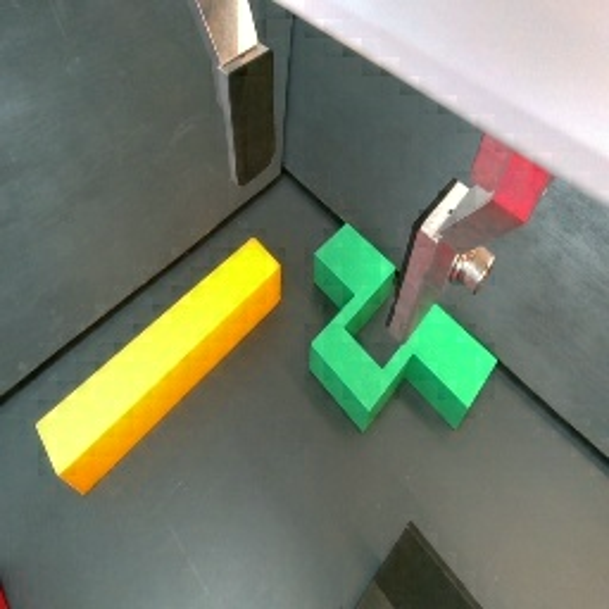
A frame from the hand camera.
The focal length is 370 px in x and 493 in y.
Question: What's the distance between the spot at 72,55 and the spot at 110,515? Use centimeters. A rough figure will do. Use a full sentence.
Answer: The real-world distance between the spot at 72,55 and the spot at 110,515 is approximately 28 centimetres.

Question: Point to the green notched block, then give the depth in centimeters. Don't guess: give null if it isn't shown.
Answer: 365,379, 28 centimetres

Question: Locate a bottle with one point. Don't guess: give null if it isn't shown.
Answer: null

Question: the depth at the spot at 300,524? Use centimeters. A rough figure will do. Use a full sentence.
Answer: The range from the camera to the spot at 300,524 is 26 centimetres.

